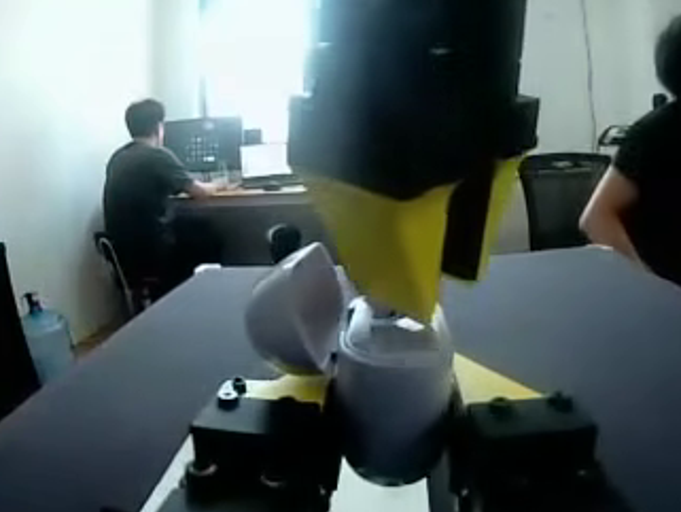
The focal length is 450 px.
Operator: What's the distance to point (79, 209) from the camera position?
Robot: 214 centimeters
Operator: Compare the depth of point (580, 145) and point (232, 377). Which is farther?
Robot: Point (580, 145)
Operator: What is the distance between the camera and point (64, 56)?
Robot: 188 centimeters
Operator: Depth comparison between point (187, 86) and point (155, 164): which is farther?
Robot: Point (187, 86)
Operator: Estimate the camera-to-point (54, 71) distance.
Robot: 183 centimeters
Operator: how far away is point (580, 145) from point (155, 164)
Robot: 243 centimeters
